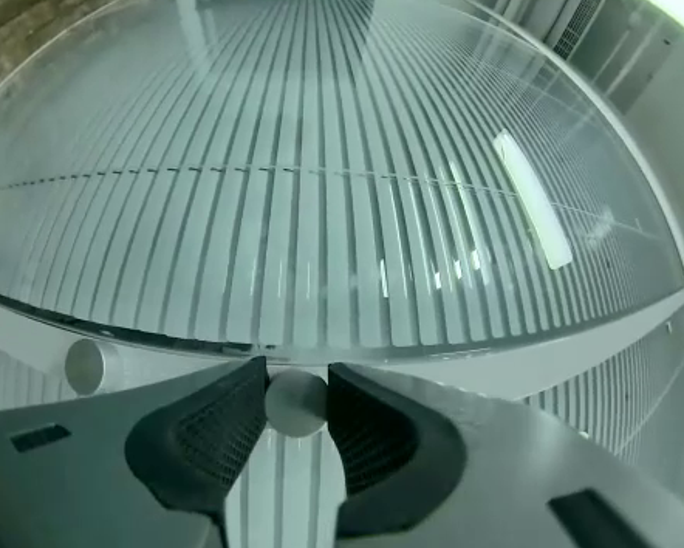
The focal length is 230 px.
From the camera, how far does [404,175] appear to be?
0.21m

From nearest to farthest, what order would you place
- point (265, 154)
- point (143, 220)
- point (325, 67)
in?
point (143, 220) → point (265, 154) → point (325, 67)

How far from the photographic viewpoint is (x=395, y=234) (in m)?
0.19

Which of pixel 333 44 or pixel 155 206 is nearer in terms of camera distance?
pixel 155 206

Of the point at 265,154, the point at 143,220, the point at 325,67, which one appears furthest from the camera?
the point at 325,67

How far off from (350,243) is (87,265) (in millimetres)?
222

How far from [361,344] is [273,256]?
0.09 metres

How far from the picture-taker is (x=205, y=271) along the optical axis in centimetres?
15.0

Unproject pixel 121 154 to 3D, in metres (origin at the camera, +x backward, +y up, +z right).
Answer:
(-0.157, 0.122, -0.228)

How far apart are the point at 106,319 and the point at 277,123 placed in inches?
9.44

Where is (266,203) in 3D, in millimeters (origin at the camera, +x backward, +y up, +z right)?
(-174, 56, -59)

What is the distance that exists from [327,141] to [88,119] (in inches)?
13.02

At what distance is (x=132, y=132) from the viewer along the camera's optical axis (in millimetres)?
166

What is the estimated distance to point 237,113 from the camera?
0.20m

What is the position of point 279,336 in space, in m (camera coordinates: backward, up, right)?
(-0.148, -0.042, -0.040)

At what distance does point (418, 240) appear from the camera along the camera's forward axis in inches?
7.47

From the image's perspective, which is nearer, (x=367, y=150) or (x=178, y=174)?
(x=178, y=174)

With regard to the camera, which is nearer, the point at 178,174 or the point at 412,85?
the point at 178,174

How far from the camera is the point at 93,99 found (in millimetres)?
164

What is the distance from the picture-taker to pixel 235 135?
0.622 feet

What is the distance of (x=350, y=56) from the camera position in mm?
276

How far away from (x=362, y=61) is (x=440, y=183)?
24.8 centimetres

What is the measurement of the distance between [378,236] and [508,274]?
12.7cm
